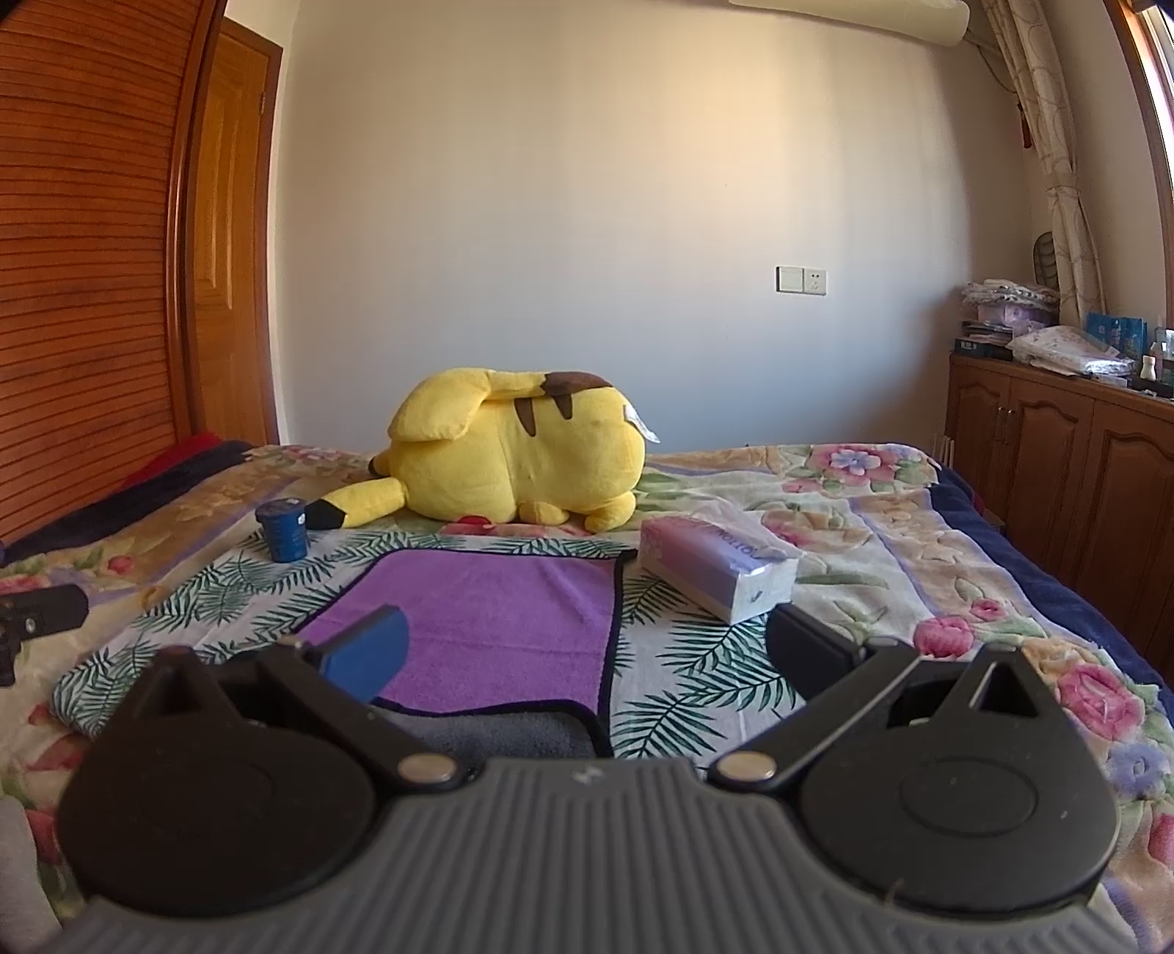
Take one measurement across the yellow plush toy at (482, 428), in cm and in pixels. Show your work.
Physical span ~ 21.8 cm
Edge pixels: (481, 516), (483, 369)
Apparent span = sqrt((483 - 481)**2 + (516 - 369)**2) = 147 px
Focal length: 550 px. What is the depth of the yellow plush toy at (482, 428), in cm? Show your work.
Distance = focal length * physical span / apparent span = 550 * 21.8 / 147 = 81.6 cm
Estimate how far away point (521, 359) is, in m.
1.79
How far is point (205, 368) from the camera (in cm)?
146.4
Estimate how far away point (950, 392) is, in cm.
159.9
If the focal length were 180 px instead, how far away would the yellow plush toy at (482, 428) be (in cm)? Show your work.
Distance = focal length * physical span / apparent span = 180 * 21.8 / 147 = 26.7 cm
